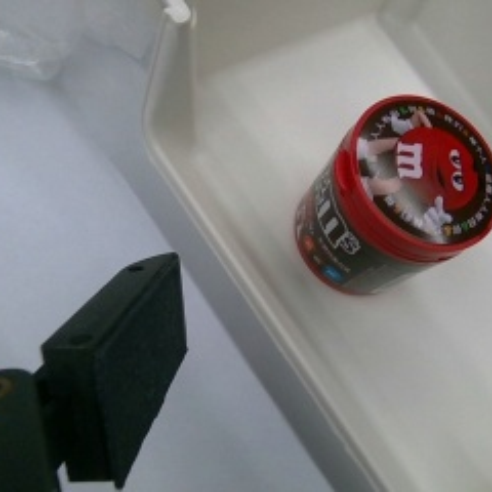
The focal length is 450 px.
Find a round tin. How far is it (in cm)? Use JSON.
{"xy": [400, 201], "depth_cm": 15.5}
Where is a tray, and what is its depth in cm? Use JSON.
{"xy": [417, 411], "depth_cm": 21.7}
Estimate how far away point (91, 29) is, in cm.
22.4
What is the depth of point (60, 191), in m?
0.196
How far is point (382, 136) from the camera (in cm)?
16.1
